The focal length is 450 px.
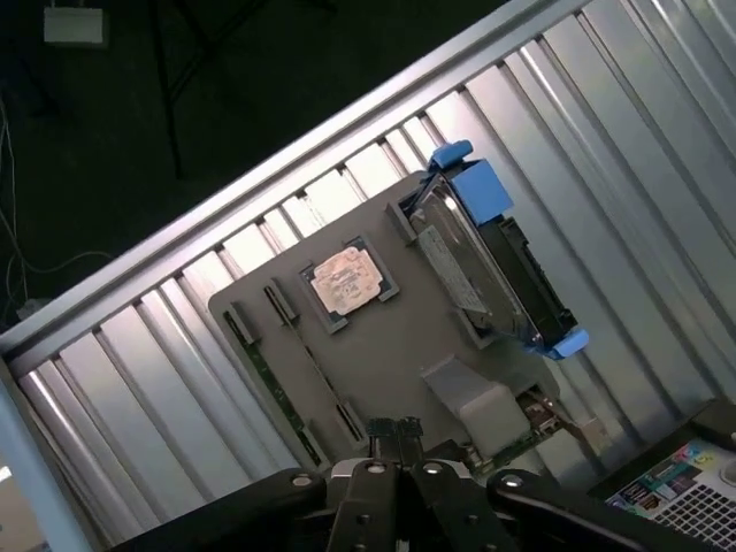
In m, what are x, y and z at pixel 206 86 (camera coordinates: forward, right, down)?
(1.205, -0.430, -0.522)

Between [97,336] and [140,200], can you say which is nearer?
[97,336]

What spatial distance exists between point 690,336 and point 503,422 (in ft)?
0.834

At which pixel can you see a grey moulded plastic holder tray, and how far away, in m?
[378, 357], 0.361 m

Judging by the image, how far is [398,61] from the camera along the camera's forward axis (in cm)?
120.6

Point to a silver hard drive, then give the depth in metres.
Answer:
(484, 265), 0.222 metres

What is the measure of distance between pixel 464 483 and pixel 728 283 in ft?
1.311

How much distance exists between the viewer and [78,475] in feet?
1.190

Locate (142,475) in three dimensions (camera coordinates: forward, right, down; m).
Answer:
(0.362, -0.182, 0.157)

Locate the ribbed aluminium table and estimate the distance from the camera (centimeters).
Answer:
[644,151], 37.8 centimeters

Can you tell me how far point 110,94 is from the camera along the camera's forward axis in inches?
47.80

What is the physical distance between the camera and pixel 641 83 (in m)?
0.378

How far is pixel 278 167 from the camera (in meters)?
0.370

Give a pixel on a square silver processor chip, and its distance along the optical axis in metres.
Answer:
(347, 281), 0.348 metres

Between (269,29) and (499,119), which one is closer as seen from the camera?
(499,119)

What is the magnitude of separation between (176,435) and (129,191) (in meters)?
1.033

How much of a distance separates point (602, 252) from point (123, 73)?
1.316 m

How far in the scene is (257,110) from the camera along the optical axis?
1.200m

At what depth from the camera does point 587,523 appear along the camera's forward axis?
83 millimetres

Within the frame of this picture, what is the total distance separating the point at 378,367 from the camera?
360 mm
